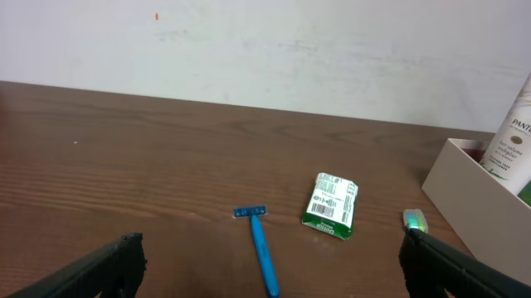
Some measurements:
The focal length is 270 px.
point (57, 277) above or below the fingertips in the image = below
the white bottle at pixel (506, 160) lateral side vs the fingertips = right
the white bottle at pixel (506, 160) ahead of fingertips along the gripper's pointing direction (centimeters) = 20
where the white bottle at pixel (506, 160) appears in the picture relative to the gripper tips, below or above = above
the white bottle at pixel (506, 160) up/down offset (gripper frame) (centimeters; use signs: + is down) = 7
